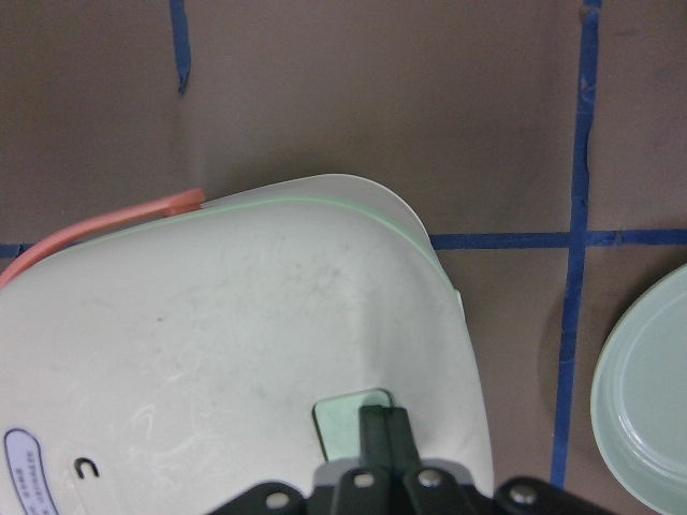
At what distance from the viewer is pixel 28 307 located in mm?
160

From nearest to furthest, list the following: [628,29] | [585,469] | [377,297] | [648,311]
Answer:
[377,297] → [628,29] → [648,311] → [585,469]

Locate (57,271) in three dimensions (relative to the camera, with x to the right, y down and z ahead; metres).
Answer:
(-0.096, 0.006, 0.163)

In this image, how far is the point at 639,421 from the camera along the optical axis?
1.082 feet

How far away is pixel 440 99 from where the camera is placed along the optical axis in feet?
0.988

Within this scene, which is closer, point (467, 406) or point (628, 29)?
point (467, 406)

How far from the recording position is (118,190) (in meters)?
0.336

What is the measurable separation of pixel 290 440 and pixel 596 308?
9.77 inches

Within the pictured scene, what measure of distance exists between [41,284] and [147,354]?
1.75 inches

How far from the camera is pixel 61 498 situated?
0.169 m

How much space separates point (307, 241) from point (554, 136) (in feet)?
0.707

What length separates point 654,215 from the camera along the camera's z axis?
1.002 feet

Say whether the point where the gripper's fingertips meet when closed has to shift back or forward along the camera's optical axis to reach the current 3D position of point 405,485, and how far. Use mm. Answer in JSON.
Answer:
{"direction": "back", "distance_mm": 47}

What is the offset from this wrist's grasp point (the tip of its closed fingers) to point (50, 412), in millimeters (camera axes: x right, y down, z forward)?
(-108, -9, 1)

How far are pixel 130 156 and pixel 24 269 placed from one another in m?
0.159

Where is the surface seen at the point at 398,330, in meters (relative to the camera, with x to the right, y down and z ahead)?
(0.015, 0.023, 0.148)

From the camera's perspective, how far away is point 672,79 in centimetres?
28.6

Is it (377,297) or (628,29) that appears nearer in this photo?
(377,297)

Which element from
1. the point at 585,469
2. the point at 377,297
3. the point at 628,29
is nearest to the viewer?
the point at 377,297

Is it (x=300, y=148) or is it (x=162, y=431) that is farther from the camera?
(x=300, y=148)

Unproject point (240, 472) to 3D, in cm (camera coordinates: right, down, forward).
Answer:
(-3.5, 7.0, 15.9)

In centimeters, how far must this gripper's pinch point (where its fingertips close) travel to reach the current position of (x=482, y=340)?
19.5

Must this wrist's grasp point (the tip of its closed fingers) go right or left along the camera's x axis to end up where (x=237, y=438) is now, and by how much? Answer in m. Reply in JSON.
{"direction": "left", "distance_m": 0.046}

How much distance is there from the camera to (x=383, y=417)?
0.489 feet

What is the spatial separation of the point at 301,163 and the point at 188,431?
0.200m

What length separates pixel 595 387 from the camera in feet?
1.026

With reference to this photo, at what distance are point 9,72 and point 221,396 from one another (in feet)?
0.977
